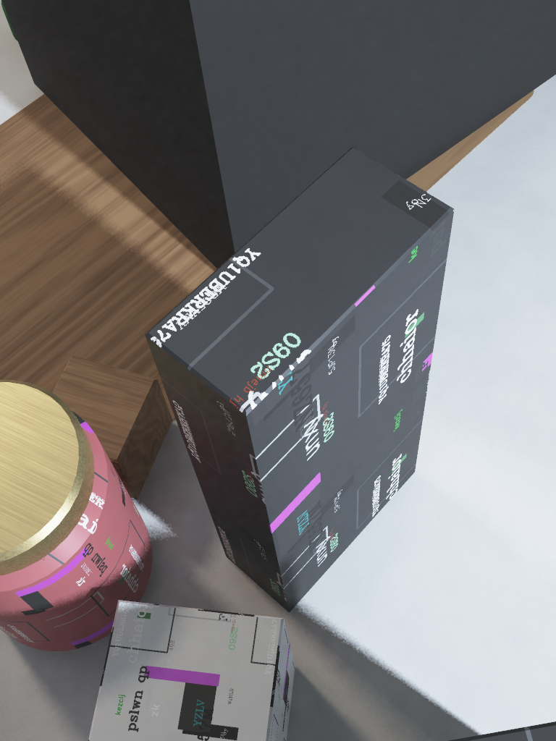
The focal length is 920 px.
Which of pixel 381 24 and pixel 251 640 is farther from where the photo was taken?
pixel 381 24

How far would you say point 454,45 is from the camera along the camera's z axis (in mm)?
431

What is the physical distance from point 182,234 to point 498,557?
22.6cm

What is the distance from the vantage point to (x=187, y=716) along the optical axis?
0.956 ft

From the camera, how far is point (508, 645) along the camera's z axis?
0.367 m

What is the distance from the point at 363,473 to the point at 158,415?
108 mm

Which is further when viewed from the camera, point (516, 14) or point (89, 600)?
point (516, 14)

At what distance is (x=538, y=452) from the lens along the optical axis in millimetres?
406

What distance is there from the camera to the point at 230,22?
1.074 ft

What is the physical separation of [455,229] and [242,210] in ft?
0.400

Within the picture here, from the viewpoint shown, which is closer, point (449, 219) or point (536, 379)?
point (449, 219)

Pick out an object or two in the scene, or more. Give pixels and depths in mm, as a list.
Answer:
- box [310,370]: 238 mm

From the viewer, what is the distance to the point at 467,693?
1.177 ft

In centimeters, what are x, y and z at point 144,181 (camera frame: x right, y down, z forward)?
(-6.9, -9.8, 47.9)

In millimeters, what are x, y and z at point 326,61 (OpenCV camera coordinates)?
(20, -126, 377)

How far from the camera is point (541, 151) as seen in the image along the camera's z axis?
0.491 meters

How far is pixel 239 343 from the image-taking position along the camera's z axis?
233mm
